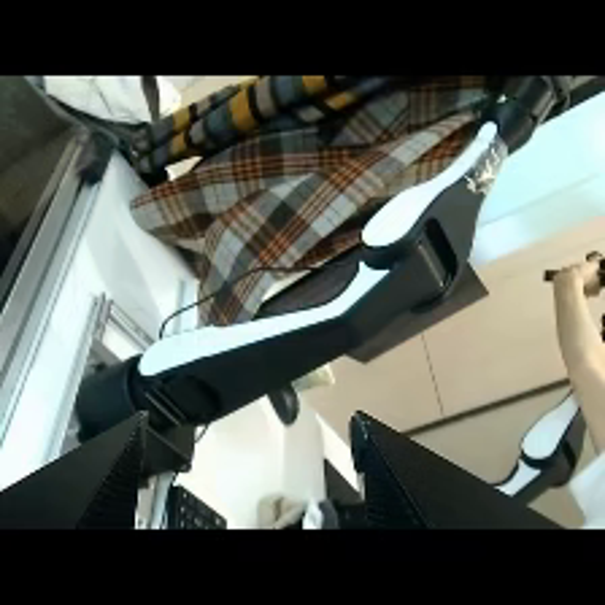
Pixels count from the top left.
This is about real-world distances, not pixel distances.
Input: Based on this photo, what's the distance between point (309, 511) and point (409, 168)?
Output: roughly 54.7 centimetres
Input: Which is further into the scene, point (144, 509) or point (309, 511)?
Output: It would be point (309, 511).
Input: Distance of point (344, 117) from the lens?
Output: Somewhere near 104.7 centimetres.
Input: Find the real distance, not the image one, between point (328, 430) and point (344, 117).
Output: It comes to 69.8 centimetres.
